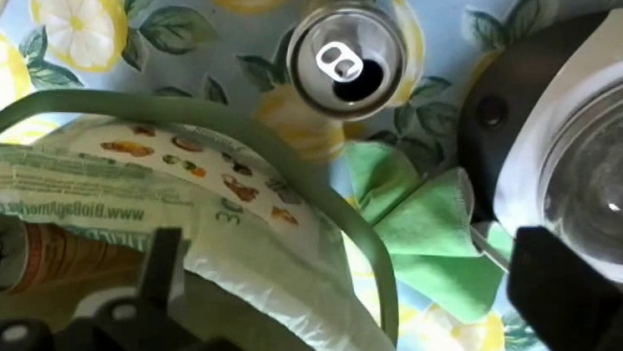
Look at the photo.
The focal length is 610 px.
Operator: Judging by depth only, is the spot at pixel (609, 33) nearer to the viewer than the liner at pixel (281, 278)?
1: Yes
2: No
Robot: 2
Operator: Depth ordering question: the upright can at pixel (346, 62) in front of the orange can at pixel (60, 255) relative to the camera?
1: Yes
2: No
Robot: 1
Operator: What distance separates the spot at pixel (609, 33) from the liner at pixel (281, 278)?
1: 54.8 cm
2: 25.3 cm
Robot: 2
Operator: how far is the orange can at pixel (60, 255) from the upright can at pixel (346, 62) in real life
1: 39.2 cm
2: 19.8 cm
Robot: 2
